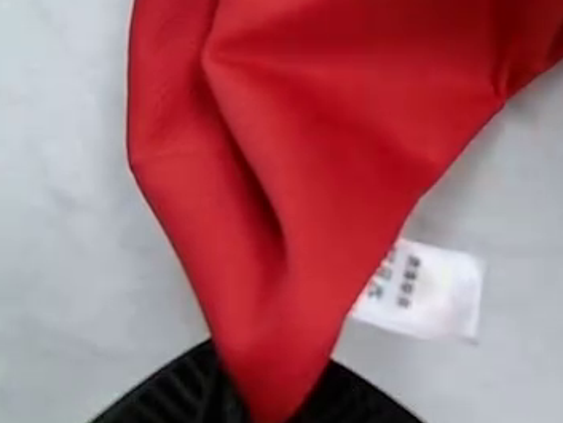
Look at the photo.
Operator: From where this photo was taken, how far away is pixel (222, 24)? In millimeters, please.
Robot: 144mm
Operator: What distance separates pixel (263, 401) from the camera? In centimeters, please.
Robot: 11.8cm
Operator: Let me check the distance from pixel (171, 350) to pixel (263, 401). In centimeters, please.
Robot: 6.1cm
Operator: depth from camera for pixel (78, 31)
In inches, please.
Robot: 7.2in
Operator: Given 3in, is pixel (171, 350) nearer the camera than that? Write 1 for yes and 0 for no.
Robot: 0
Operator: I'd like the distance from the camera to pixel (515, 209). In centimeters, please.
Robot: 14.9cm
